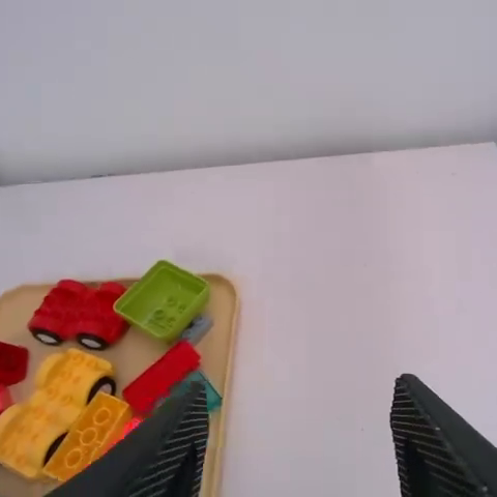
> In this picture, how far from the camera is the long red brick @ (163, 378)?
About 12.7 inches.
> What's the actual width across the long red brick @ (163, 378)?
About 0.9 inches.
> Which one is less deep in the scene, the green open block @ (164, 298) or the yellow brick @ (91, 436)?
The yellow brick.
